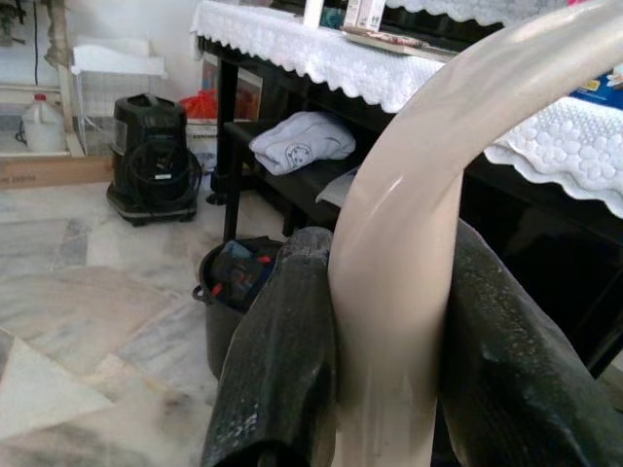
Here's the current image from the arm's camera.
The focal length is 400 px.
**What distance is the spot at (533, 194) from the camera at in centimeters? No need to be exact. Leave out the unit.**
60

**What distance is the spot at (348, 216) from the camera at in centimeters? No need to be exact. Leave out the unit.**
6

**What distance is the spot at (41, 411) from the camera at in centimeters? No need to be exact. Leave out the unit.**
81

